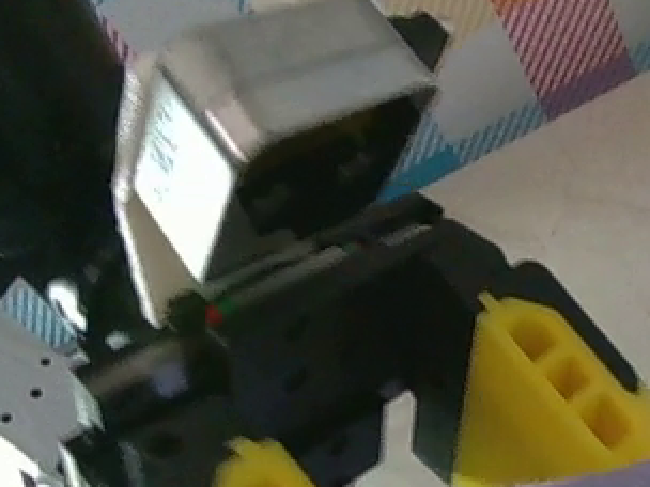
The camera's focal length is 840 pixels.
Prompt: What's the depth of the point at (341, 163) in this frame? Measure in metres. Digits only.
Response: 0.148

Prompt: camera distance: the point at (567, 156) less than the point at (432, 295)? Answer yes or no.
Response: no

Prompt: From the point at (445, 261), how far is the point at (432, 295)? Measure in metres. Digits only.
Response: 0.009

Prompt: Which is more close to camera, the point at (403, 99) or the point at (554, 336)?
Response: point at (403, 99)

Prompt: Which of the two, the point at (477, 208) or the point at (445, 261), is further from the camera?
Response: point at (477, 208)

